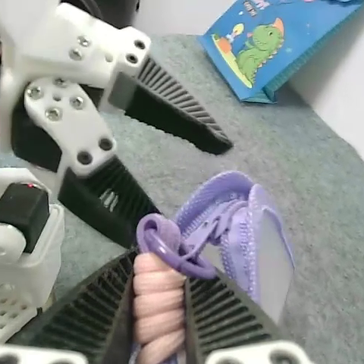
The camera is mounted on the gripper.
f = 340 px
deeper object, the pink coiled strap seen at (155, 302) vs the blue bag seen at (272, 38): The blue bag
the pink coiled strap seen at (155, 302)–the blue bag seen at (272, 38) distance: 55.3 centimeters
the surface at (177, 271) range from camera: 10.8 centimeters
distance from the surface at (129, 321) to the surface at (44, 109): 7.7 centimeters
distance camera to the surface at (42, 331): 8.0 centimeters
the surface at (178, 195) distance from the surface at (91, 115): 26.0 centimeters
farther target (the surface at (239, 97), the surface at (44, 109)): The surface at (239, 97)
